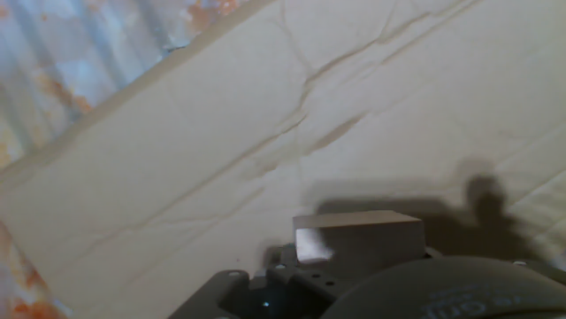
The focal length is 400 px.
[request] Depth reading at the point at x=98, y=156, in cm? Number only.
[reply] 31
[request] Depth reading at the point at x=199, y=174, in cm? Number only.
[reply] 31
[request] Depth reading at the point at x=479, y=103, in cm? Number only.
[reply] 30
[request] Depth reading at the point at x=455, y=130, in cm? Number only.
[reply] 30
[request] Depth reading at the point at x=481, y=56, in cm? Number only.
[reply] 30
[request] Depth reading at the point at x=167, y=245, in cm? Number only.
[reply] 31
